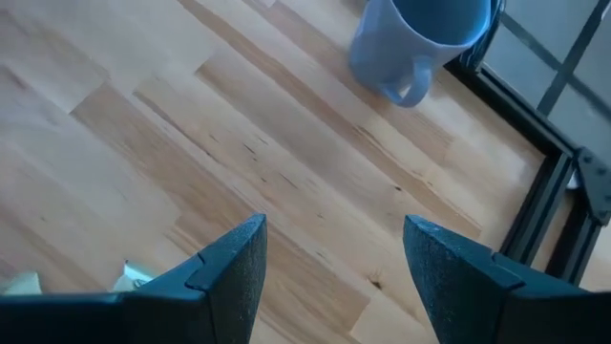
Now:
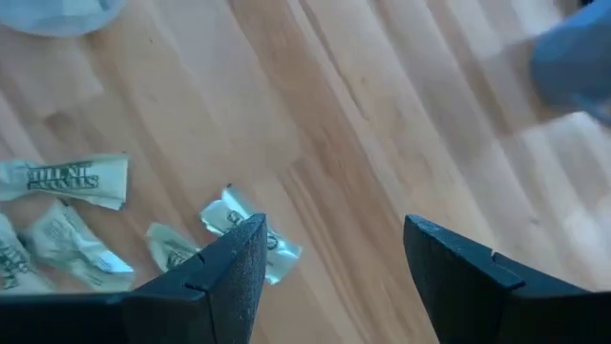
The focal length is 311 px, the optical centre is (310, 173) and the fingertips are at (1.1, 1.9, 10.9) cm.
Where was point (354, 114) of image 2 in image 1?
[213, 165]
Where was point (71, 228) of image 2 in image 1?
out of view
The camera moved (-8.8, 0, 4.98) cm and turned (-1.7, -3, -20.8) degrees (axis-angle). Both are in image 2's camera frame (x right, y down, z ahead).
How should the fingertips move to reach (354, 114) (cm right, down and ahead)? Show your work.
In image 1: (213, 165)
Lens distortion: small
Corrected for the turn = (213, 165) rotated by (1.7, 3, 20.8) degrees = (241, 125)
Shift in x = 241 − 354 = -113 px
Pixels from centre = 241 − 310 = -69 px
Depth = (focal length × move right − pixels from centre × move ahead) / shift = (311 × (-8.8) − (-69) × 4.98) / (-113) = (-2736.8 − (-343.62)) / (-113) = -2393.18 / (-113) = 21.2 cm
Right of the camera = (x − centre x) × depth / focal length = (354 − 310) × 21.2 / 311 = 3.0 cm
Down from the camera = (y − centre y) × depth / focal length = (114 − 173) × 21.2 / 311 = -4.0 cm
From the fingertips = (right, down, depth) − fingertips = (3.0, -4.0, 21.2) − (1.1, 1.9, 10.9) = (1.9, -5.9, 10.3) cm
Between the fingers? no
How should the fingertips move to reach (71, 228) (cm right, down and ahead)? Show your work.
In image 1: out of view, so can't triangulate
Estimated depth ≈ 16.0 cm
Right of the camera ≈ -12.5 cm
Down from the camera ≈ 2.9 cm
From the fingertips = (right, down, depth) − fingertips = (-12.5, 2.9, 16.0) − (1.1, 1.9, 10.9) = (-13.6, 1.0, 5.1) cm
Between the fingers? no
